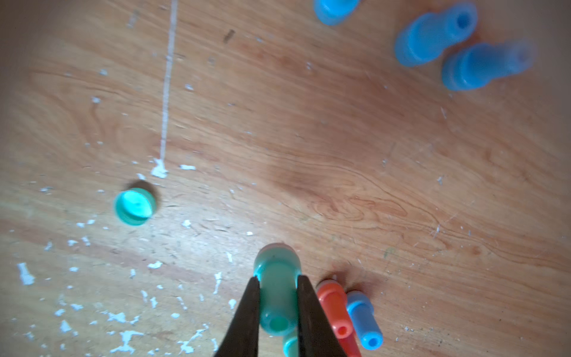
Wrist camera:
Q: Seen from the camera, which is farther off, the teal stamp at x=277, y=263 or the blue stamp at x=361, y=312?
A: The blue stamp
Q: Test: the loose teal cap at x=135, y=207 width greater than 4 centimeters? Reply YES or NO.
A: NO
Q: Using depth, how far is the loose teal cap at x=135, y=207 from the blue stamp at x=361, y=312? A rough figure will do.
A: Approximately 19 centimeters
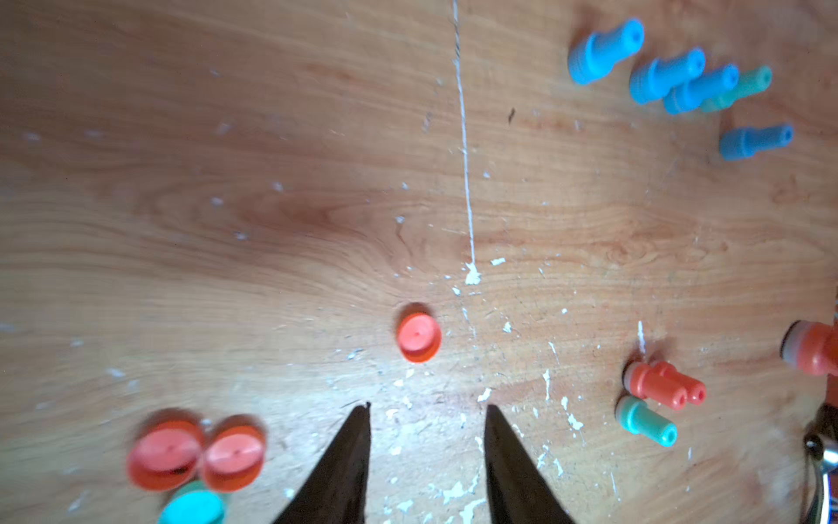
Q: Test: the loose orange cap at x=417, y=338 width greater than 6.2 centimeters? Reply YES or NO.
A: NO
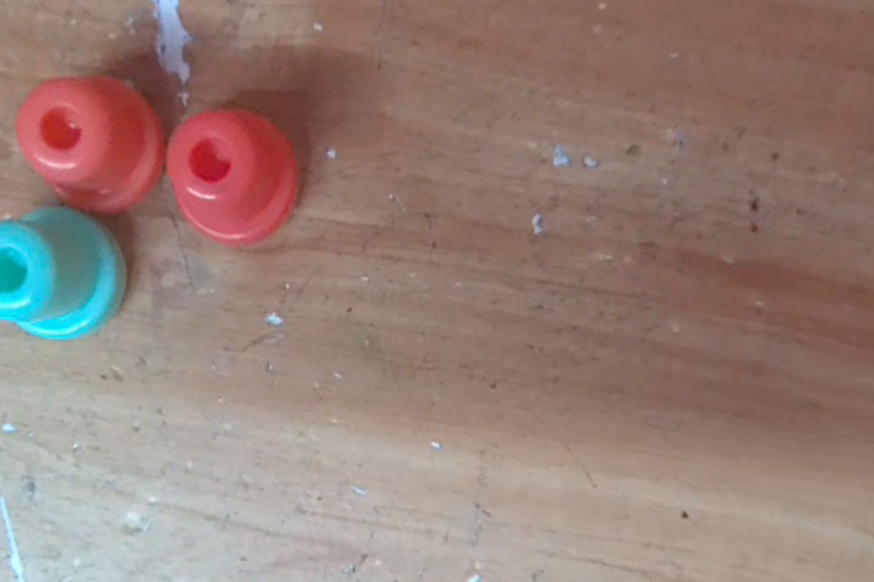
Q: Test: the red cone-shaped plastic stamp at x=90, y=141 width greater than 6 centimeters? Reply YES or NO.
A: NO
